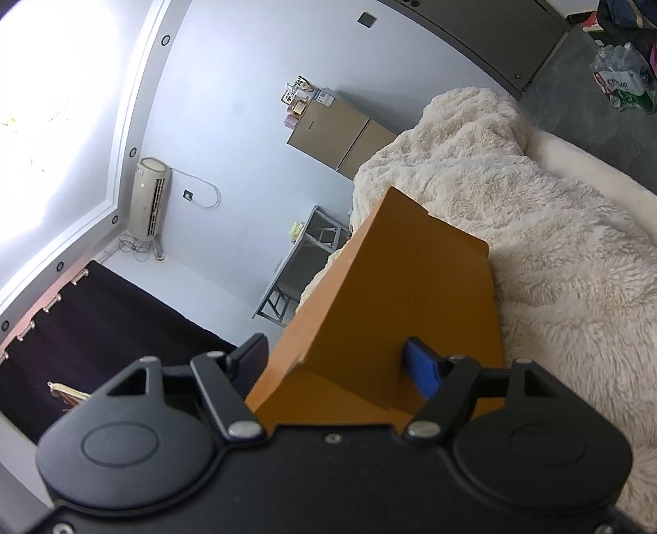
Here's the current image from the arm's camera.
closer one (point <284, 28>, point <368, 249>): point <368, 249>
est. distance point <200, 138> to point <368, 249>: 2.46 m
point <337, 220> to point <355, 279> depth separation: 2.18 m
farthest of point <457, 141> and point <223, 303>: point <223, 303>
